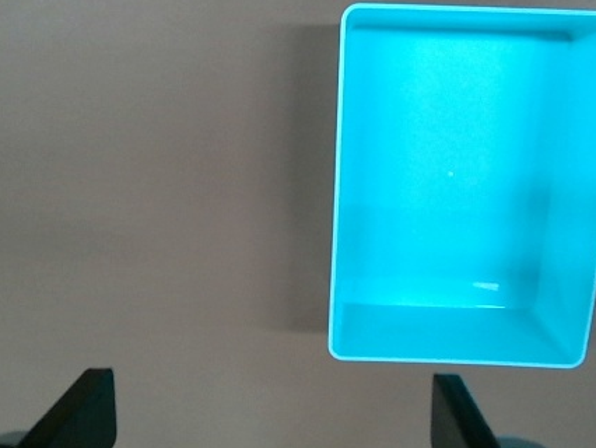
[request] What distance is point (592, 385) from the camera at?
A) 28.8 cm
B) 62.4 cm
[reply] B
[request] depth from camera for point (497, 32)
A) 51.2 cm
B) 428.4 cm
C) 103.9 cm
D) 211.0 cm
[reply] A
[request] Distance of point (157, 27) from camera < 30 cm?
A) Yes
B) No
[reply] B
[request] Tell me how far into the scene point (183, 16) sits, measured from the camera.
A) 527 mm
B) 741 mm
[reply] A
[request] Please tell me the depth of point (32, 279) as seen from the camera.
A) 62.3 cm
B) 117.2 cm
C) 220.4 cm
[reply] A
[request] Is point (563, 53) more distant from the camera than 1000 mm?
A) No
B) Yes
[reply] A
